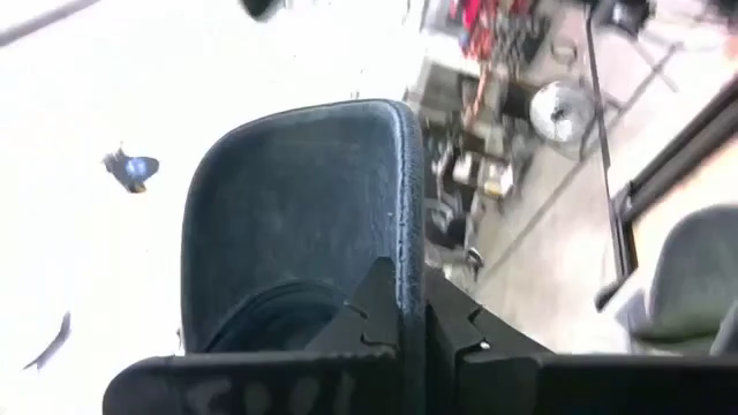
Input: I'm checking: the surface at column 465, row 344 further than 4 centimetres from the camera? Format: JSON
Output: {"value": true}
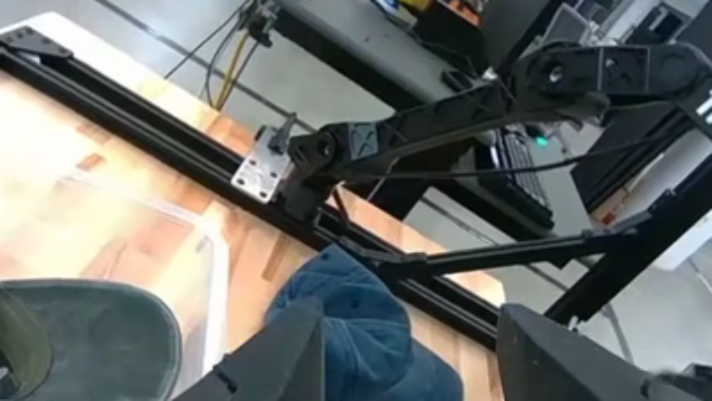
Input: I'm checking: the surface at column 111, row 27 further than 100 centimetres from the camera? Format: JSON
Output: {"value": true}
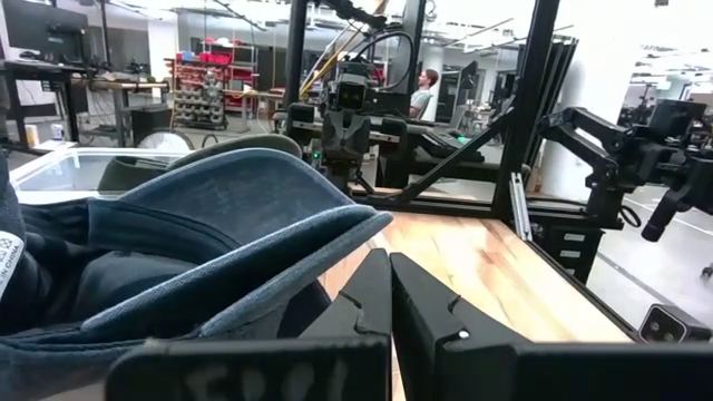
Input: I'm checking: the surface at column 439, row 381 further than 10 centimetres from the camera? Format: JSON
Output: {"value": false}
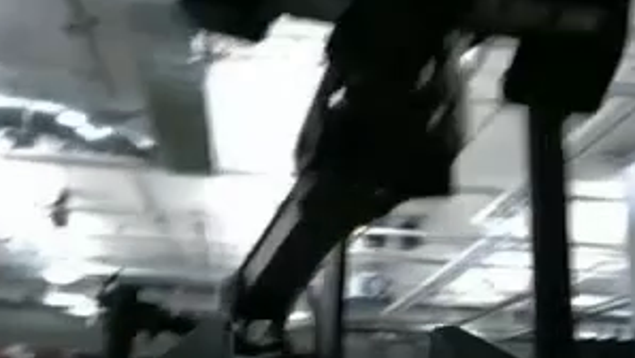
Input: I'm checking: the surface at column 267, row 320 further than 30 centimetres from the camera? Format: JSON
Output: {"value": true}
